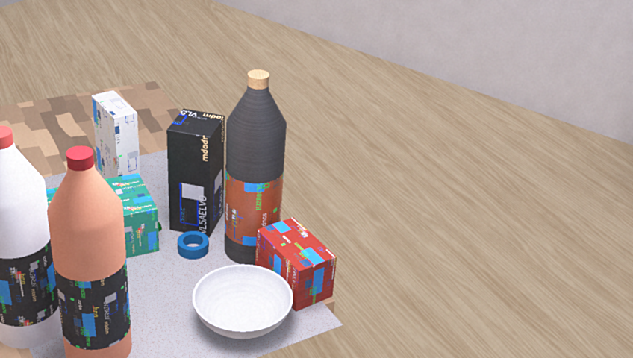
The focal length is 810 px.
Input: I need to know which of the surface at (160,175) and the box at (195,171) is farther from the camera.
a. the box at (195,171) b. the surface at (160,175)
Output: b
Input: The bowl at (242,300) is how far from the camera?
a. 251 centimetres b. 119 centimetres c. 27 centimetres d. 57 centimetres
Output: b
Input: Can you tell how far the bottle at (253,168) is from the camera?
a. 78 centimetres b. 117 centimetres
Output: b
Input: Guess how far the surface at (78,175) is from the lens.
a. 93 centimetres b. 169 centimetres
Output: a
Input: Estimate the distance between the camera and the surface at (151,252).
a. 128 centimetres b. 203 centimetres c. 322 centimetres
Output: a
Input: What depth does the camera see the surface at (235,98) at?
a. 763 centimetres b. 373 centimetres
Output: b
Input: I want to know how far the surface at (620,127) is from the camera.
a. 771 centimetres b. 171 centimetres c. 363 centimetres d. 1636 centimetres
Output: c
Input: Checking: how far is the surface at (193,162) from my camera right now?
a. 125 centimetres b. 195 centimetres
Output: a
